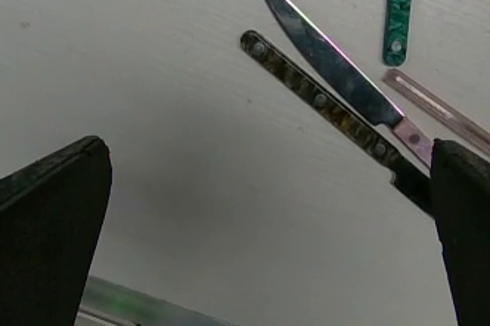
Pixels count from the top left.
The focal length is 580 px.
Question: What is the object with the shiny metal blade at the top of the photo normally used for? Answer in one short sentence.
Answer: It is normally used for cutting food.

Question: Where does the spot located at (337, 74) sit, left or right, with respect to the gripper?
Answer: right

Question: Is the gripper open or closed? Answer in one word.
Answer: Open

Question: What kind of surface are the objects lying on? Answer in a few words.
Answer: A plain, pale flat surface

